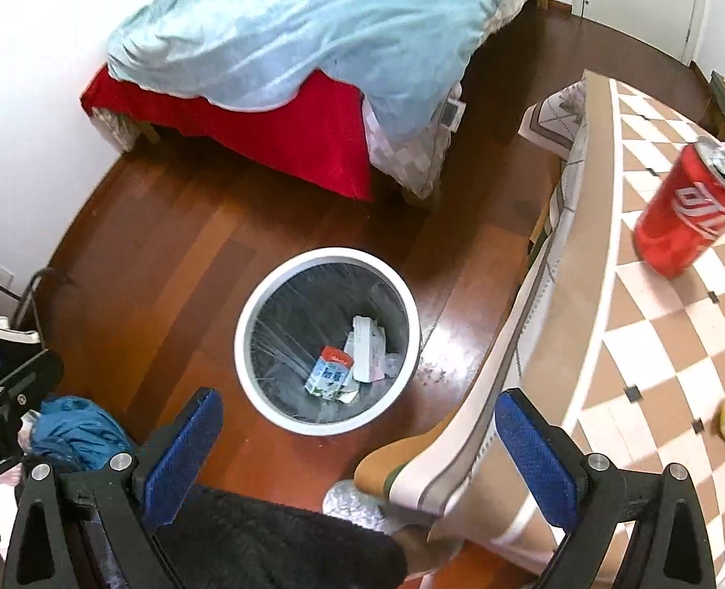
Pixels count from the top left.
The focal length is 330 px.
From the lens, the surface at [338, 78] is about 388 mm away.
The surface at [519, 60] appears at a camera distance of 1015 mm.
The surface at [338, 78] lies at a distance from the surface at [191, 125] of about 685 mm.
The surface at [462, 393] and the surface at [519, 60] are 1322 mm apart.
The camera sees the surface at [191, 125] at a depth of 818 mm.
